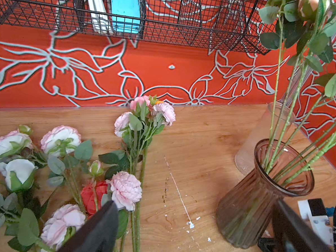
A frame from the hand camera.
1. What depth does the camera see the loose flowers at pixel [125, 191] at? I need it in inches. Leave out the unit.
13.8
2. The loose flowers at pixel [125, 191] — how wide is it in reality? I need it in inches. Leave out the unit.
2.1
